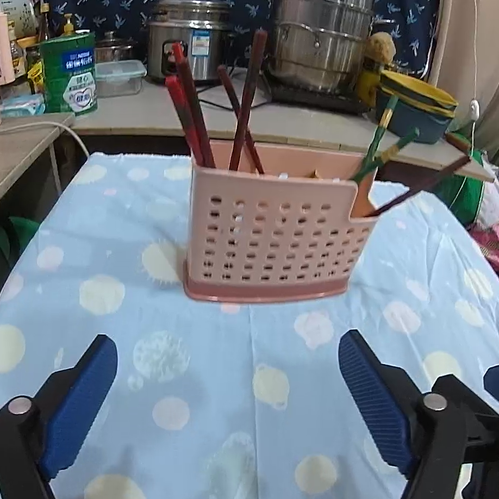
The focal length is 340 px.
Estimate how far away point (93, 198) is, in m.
0.447
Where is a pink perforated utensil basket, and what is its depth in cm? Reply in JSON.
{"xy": [271, 237], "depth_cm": 29.2}
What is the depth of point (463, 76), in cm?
87.4
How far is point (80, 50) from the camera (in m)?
0.575
